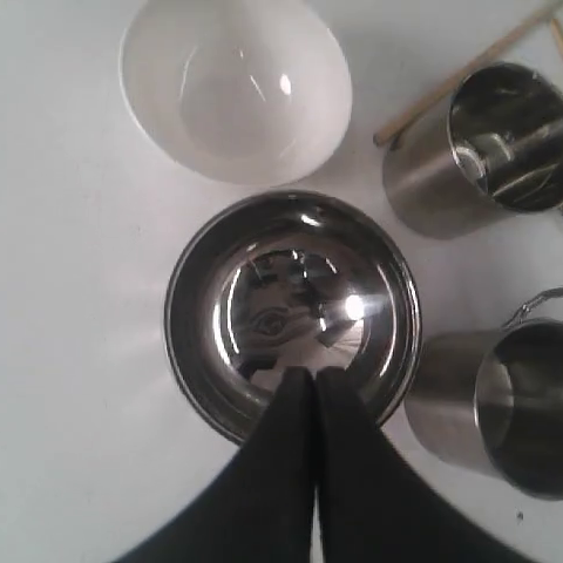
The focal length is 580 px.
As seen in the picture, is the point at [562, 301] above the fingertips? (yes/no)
yes
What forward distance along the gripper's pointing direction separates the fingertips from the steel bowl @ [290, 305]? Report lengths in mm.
143 millimeters
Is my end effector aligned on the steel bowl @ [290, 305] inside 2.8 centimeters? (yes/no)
no
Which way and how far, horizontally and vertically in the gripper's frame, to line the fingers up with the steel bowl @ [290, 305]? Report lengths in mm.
9 millimeters left / 45 millimeters down
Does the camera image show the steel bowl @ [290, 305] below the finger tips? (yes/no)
no
